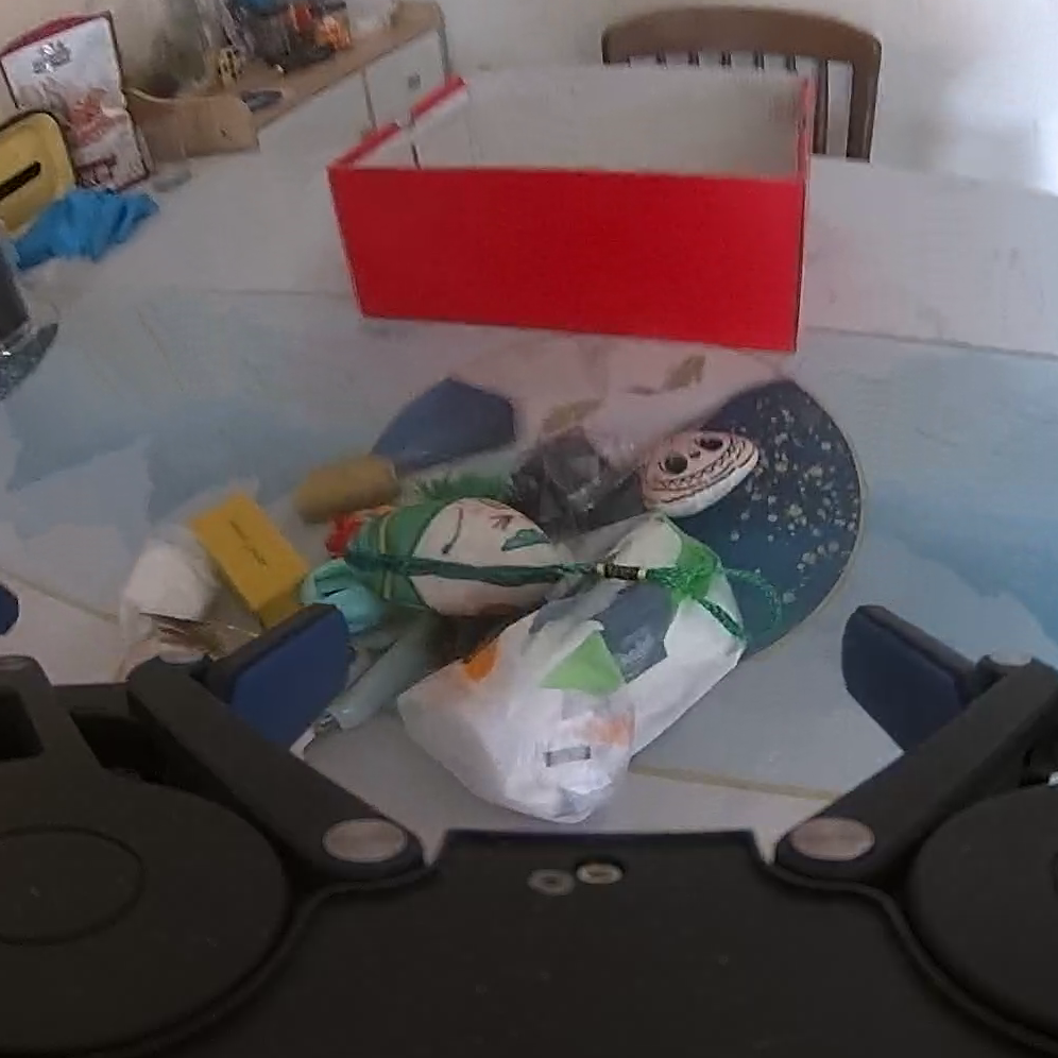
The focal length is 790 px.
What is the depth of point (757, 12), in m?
1.13
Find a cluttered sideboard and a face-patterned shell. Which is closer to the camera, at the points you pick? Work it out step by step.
Cluttered sideboard: pixel (279, 55), depth ≈ 111.5 cm
Face-patterned shell: pixel (699, 464), depth ≈ 33.2 cm
Comparison: 33.2 < 111.5
Answer: face-patterned shell
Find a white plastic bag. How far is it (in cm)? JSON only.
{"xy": [577, 703], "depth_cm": 23.4}
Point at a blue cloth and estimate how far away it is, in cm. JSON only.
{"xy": [83, 225], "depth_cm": 67.0}
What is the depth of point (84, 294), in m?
0.60
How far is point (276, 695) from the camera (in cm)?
9.9
